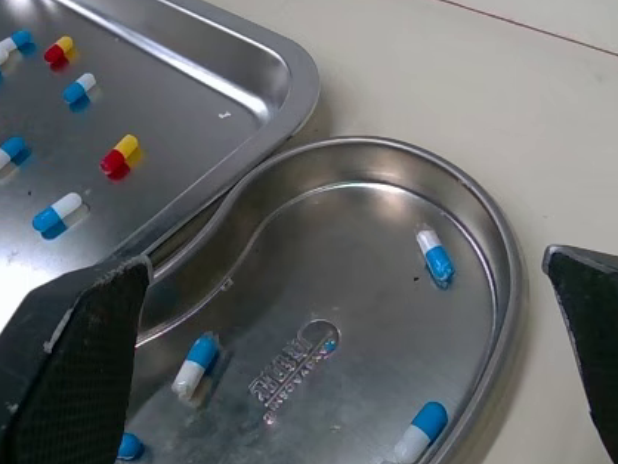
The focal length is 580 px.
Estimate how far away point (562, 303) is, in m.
0.10
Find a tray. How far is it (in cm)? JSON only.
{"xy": [305, 257], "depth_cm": 21.0}
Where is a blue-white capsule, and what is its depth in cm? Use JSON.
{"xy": [439, 268], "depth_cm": 19.3}
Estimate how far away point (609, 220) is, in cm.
19.7
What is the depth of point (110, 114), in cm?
28.8
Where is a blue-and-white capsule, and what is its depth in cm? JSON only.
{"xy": [430, 420], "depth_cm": 16.3}
